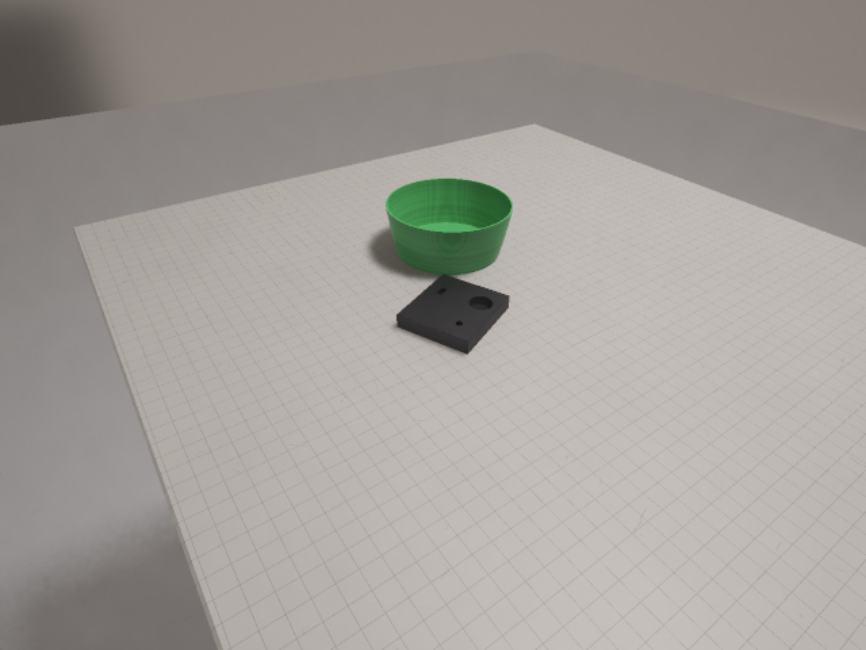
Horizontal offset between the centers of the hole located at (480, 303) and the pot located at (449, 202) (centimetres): 11.0
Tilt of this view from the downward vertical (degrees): 53
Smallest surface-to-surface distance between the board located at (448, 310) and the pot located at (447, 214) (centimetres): 1.4
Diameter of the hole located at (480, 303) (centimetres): 1.9
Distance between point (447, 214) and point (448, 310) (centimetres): 16.7
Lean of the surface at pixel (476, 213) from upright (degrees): 11
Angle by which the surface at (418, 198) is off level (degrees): 80
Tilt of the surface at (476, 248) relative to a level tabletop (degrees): 80
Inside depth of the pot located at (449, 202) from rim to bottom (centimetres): 4.3
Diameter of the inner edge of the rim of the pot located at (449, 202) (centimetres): 11.0
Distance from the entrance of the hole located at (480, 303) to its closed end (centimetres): 0.7
